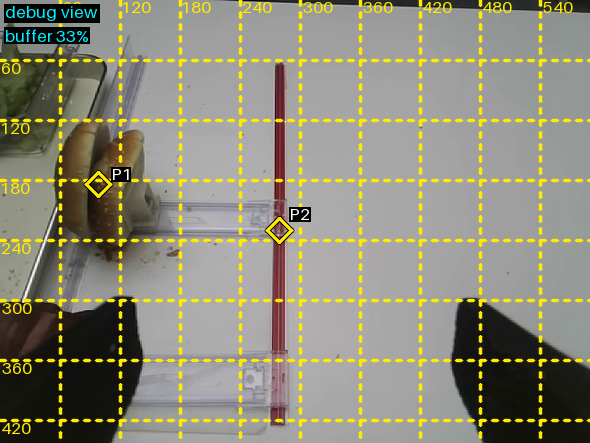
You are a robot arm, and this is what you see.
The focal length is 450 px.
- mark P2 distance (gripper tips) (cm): 28.2
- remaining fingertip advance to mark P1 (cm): 20.8
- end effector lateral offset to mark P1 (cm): left by 14.0
